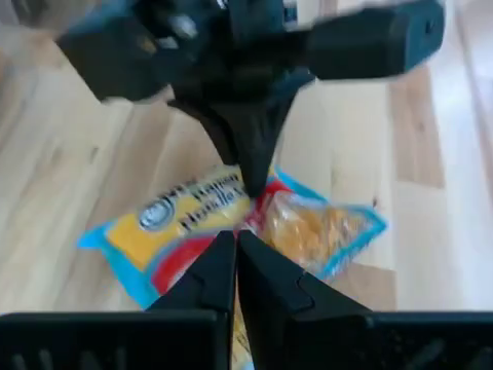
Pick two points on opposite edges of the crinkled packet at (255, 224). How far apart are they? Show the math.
Actual size ≈ 15.2 cm
Edges: (101, 250), (363, 207)
Size in the image = √((363 − 101)² + (250 − 207)²) = 266 px
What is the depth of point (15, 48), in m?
0.301
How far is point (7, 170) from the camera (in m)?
0.241
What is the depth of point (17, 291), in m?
0.201
